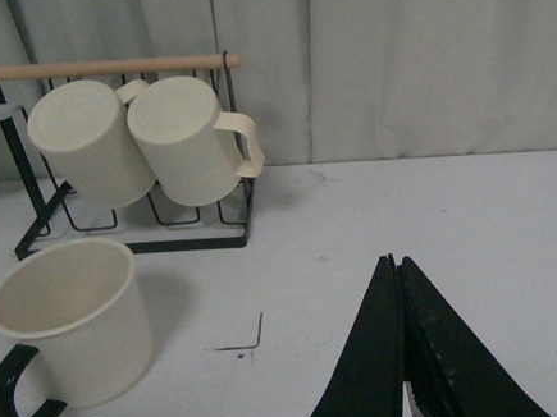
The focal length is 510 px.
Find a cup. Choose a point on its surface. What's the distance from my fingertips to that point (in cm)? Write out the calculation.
Where the fingertips would meet: pixel (373, 266), depth ≈ 10.0 cm
Cup: pixel (69, 305), depth ≈ 40.0 cm
Forward = object depth - fingertip depth = 40.0 - 10.0 = 30.0 cm
Right of the fingertips ≈ -21.6 cm
Down from the fingertips ≈ 9.9 cm
Straight-line distance = √(forward² + right² + down²) = √(30.0² + (-21.6)² + 9.9²) = 38.3 cm
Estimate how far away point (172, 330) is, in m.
0.430
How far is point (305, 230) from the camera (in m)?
0.544
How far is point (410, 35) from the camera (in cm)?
54.6
